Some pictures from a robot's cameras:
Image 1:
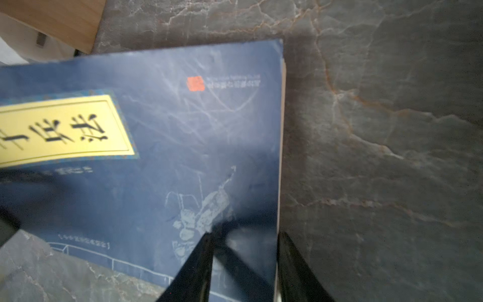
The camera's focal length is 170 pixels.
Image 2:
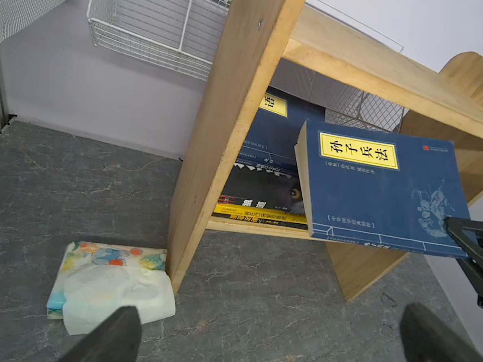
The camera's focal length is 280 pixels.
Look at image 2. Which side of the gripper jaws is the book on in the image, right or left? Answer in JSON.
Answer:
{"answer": "right"}
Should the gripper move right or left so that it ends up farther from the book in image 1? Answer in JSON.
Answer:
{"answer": "right"}
